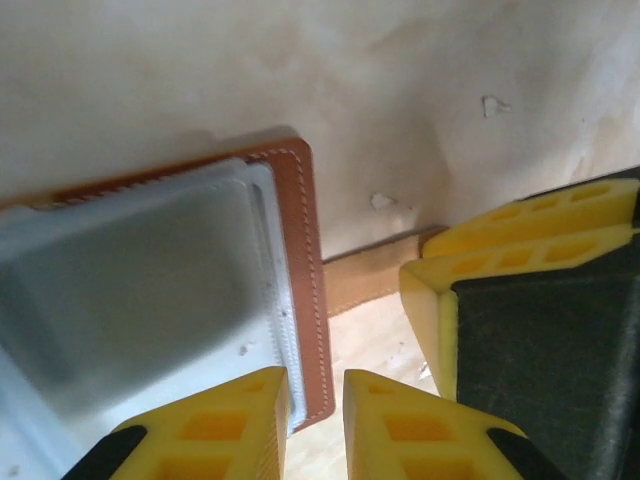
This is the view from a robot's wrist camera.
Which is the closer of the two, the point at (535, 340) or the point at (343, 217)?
The closer one is the point at (535, 340).
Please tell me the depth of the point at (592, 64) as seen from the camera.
About 6.0 in.
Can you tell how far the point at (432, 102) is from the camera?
Close to 4.7 in.
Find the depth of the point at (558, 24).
Its depth is about 5.3 in.
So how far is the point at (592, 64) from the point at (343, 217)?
Best guess: 4.8 in.
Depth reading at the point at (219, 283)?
Estimated at 3.7 in.
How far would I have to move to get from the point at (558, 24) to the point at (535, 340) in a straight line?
Straight line: 4.5 in.
